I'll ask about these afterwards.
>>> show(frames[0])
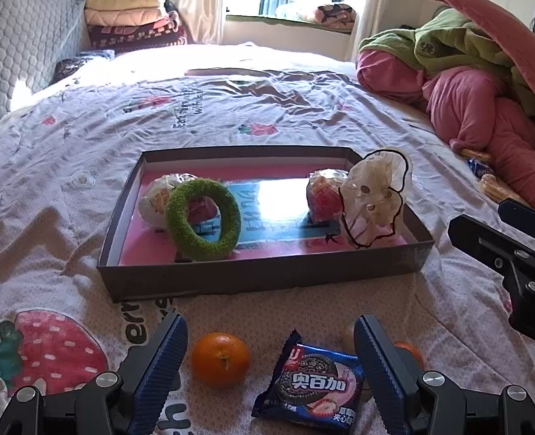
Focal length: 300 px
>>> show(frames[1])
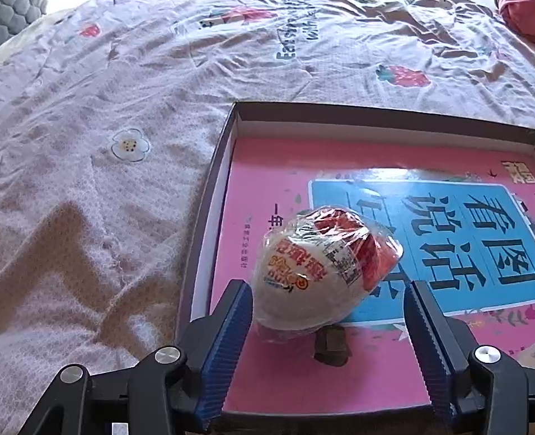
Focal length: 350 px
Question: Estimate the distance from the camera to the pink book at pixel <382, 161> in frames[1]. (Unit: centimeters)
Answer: About 26.0 centimeters.

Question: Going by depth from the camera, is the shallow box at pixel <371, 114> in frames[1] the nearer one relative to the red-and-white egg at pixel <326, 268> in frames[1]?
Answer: No.

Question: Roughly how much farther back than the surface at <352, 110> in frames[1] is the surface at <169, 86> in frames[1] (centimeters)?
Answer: About 4.9 centimeters.

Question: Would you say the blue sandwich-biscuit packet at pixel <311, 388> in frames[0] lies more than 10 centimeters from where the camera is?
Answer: Yes.

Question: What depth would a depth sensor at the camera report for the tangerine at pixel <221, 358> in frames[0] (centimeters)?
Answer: About 17.3 centimeters.

